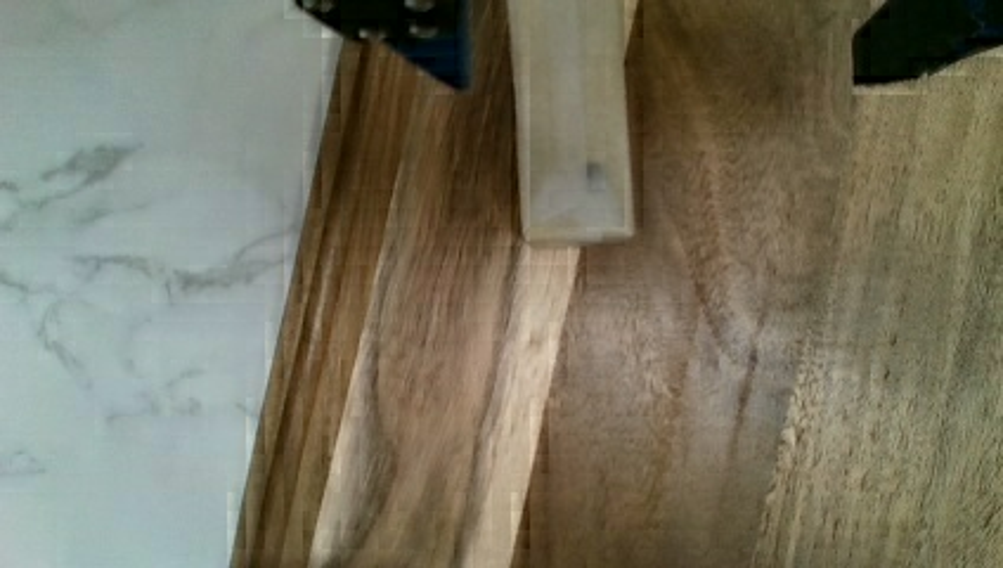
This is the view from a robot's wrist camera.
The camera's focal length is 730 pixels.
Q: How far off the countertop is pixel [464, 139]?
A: 0.6 in
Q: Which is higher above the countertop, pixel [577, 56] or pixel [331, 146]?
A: pixel [577, 56]
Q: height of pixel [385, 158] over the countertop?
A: 0.6 in
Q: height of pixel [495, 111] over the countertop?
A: 0.6 in
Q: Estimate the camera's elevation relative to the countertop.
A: 9.9 in
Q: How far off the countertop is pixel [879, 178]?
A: 0.6 in
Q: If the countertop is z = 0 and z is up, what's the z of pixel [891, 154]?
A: 0.6 in
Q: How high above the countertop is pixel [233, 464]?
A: 0.0 in
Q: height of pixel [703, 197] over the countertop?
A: 0.6 in
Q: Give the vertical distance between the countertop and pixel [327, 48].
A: 0.0 in
